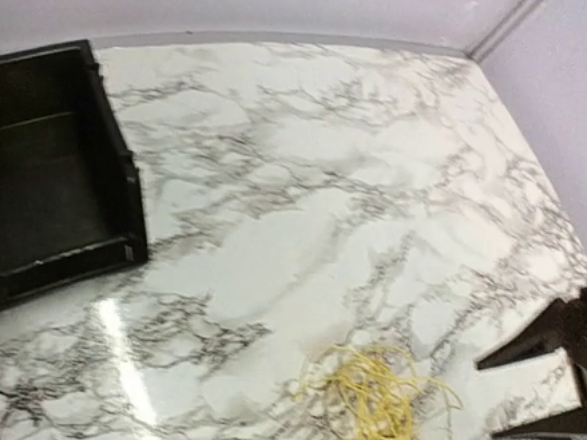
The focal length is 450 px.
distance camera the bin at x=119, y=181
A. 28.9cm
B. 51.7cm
A

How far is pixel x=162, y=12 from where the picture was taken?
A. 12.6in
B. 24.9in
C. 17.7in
C

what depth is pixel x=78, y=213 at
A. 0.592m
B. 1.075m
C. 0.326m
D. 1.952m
C

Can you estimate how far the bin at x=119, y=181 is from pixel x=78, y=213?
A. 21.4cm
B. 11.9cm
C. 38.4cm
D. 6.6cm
D

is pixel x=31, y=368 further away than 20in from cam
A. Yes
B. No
B

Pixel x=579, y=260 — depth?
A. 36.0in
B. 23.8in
B

